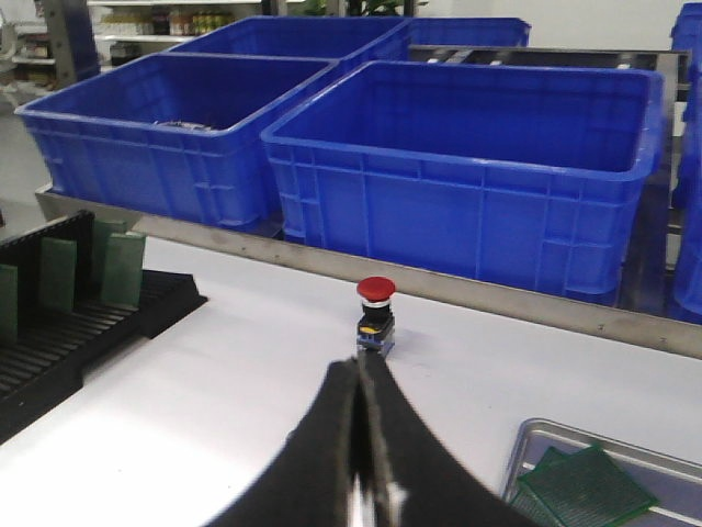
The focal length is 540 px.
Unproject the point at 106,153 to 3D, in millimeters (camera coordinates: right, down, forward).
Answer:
(-353, -143, 796)

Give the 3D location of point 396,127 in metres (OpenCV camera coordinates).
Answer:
(0.081, -0.204, 0.899)

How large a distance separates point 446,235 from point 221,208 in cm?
32.8

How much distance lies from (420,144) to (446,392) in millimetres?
500

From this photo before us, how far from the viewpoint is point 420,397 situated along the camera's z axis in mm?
496

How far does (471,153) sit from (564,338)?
38.5 cm

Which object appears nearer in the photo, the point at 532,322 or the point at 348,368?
the point at 348,368

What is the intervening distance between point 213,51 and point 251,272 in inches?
27.57

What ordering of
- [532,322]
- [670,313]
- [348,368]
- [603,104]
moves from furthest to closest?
1. [603,104]
2. [532,322]
3. [670,313]
4. [348,368]

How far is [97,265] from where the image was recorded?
0.657m

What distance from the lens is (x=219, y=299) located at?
664 mm

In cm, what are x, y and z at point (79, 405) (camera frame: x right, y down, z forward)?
(-24.7, 14.2, 50.2)

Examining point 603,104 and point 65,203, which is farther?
point 65,203

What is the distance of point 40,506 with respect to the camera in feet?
1.327

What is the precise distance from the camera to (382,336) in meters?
0.533

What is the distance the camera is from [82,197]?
891mm

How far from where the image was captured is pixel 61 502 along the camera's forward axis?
408mm

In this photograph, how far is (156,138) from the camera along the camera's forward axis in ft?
2.396

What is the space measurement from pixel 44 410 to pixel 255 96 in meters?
0.678

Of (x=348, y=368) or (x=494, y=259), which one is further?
(x=494, y=259)

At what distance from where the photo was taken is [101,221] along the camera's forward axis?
26.25 inches

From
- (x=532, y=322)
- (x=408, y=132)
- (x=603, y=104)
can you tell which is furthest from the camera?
(x=408, y=132)

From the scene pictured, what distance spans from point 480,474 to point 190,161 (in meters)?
0.529
